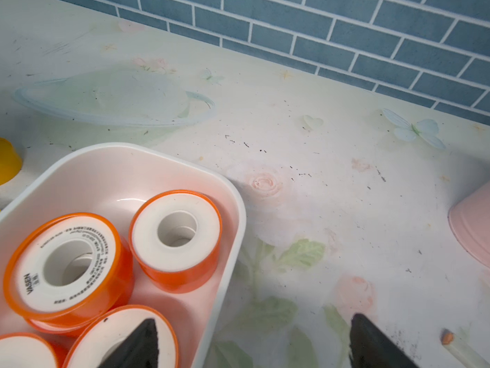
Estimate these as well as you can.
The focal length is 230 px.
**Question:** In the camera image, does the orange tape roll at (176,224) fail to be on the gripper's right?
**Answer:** Yes.

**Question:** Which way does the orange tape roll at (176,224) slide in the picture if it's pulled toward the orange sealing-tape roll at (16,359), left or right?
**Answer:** Left.

